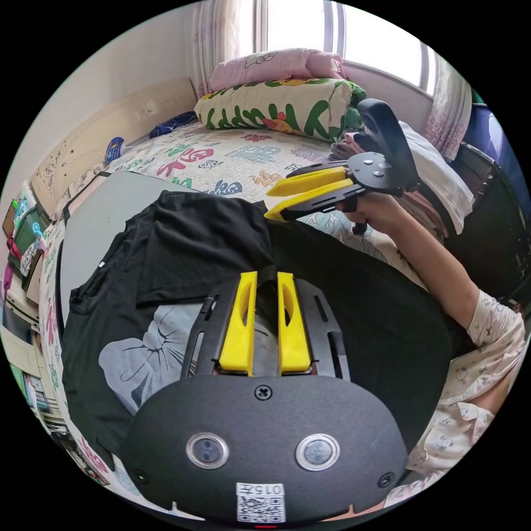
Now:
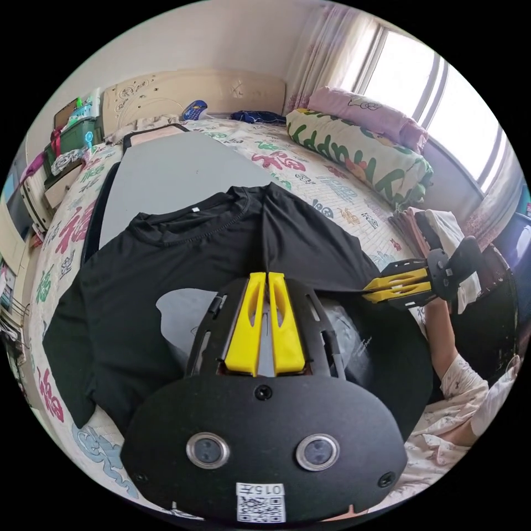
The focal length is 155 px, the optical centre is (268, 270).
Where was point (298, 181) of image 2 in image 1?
[201, 170]
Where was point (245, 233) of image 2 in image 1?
[137, 267]
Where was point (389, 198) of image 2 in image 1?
[325, 137]
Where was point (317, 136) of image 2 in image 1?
[227, 113]
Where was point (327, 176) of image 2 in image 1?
[241, 147]
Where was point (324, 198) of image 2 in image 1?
[232, 173]
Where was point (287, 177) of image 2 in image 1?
[188, 173]
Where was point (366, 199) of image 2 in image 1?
[294, 149]
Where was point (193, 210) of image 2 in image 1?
[100, 266]
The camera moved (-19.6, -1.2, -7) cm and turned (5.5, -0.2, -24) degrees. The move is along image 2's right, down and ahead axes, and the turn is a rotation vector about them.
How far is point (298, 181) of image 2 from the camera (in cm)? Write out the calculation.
Same point in image 1: (201, 170)
Lens distortion: too large to triangulate
Depth ≈ 54.2 cm
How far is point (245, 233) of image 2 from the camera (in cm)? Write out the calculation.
Same point in image 1: (137, 267)
Lens distortion: too large to triangulate
Depth ≈ 31.8 cm
